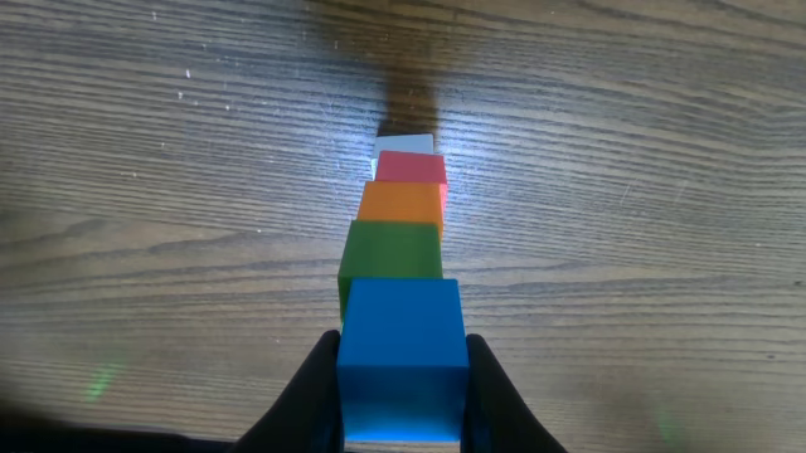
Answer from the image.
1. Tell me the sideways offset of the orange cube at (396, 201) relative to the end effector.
0.1 inches to the left
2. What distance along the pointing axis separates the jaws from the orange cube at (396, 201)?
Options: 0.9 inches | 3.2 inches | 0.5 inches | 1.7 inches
1.7 inches
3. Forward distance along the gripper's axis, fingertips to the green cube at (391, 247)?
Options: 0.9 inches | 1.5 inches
0.9 inches
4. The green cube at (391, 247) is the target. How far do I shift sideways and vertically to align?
0.1 inches to the left, 0.7 inches up
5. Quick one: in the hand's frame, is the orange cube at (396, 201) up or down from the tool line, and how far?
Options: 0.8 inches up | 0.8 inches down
0.8 inches up
